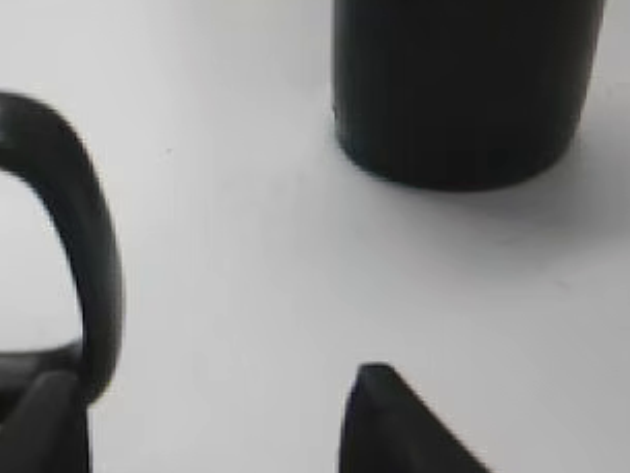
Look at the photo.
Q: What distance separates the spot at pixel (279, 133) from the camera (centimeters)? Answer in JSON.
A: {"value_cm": 26.2}
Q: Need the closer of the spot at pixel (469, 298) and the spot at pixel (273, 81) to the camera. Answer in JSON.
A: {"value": "spot at pixel (469, 298)"}
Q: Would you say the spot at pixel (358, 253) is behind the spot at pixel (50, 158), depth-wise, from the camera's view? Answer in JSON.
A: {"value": true}
